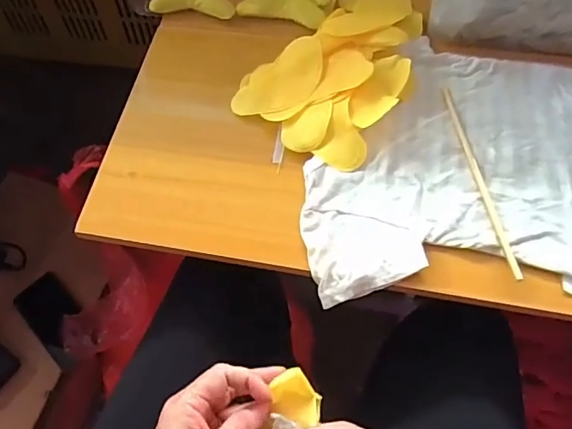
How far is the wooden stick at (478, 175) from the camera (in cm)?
47.1
